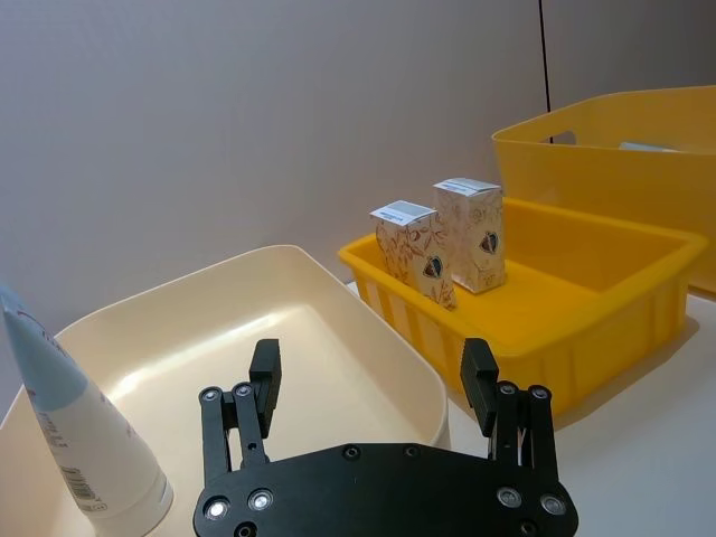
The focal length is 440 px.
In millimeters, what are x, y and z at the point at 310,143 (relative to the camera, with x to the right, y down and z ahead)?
(-49, -135, 469)

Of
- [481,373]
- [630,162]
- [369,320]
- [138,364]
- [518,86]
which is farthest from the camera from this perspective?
[518,86]

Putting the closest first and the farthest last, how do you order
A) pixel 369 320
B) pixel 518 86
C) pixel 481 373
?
pixel 481 373, pixel 369 320, pixel 518 86

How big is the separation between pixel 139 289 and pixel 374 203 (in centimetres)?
27.1

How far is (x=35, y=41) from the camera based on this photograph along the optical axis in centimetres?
35.5

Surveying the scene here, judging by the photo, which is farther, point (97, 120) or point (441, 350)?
point (97, 120)

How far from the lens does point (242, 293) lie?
18.68 inches

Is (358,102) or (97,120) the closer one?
(97,120)

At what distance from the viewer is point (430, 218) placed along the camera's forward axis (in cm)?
37.0

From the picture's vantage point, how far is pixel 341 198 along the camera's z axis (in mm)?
501

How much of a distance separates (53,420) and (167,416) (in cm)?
16.5

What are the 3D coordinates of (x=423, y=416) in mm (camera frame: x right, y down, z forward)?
(40, 88, 263)

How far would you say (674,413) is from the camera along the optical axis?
259 millimetres

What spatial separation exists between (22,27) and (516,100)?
51.0 cm

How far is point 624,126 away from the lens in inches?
21.60

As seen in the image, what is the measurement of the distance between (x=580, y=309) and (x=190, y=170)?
36.3 cm

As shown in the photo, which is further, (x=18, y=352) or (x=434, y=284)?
(x=434, y=284)

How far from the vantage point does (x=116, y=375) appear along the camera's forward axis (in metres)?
0.439

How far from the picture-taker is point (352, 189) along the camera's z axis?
0.503m

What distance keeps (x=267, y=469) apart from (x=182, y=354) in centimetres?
37.4

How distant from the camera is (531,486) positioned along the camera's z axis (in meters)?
0.117

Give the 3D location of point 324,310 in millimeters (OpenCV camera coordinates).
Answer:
(-31, 38, 423)

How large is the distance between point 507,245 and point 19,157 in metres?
0.462
